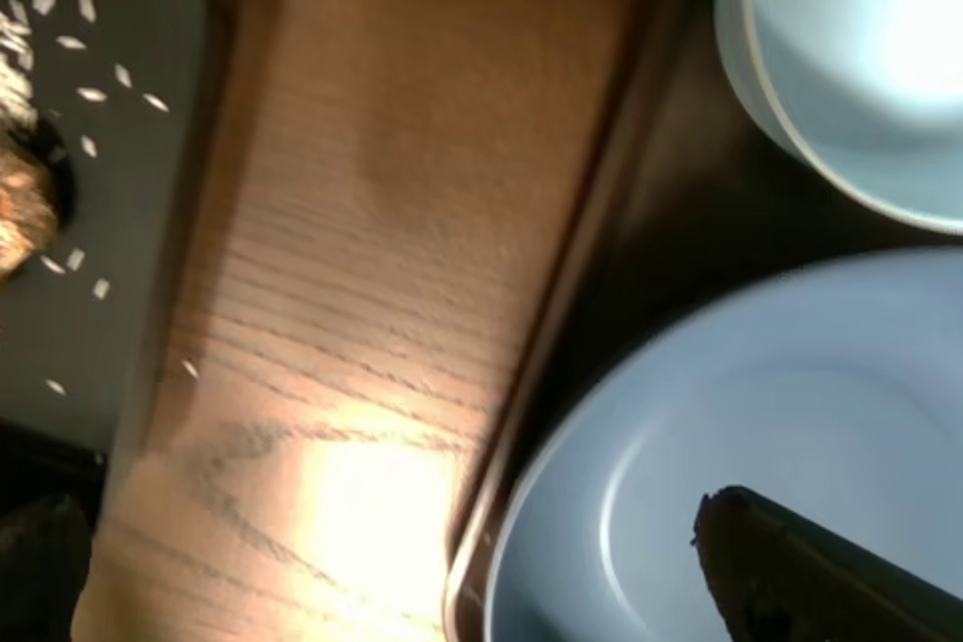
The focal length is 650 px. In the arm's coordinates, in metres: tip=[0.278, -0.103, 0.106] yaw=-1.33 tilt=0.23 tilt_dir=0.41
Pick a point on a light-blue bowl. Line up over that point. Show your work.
Light-blue bowl: at (872, 24)
Going straight down, the gripper lands at: (408, 319)
Error right in the picture ≈ 0.127 m
Error up in the picture ≈ 0.088 m
Picture right, in the arm's axes = (cos(yaw), sin(yaw)) = (cos(-1.33), sin(-1.33)) = (0.238, -0.971)
Picture up, in the arm's axes = (-sin(yaw), cos(yaw)) = (0.971, 0.238)
Move = error right * picture right + error up * picture up = 0.127 * (0.238, -0.971) + 0.088 * (0.971, 0.238) = (0.116, -0.102) m
Goal = tip + move = (0.278, -0.103) + (0.116, -0.102) = (0.394, -0.205) m
Length of the move = sqrt(0.116^2 + (-0.102)^2) = 0.154 m
Lined up before moving (within 0.02 m)? 0.154 >= 0.02, so no
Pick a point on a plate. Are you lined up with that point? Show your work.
Plate: at (832, 393)
Going straight down, the gripper lands at: (408, 319)
Error right in the picture ≈ 0.133 m
Error up in the picture ≈ -0.019 m
Picture right, in the arm's axes = (cos(yaw), sin(yaw)) = (cos(-1.33), sin(-1.33)) = (0.238, -0.971)
Picture up, in the arm's axes = (-sin(yaw), cos(yaw)) = (0.971, 0.238)
Move = error right * picture right + error up * picture up = 0.133 * (0.238, -0.971) + (-0.019) * (0.971, 0.238) = (0.013, -0.134) m
Goal = tip + move = (0.278, -0.103) + (0.013, -0.134) = (0.291, -0.237) m
Length of the move = sqrt(0.013^2 + (-0.134)^2) = 0.135 m
Lined up (within 0.02 m)? 0.135 >= 0.02, so no
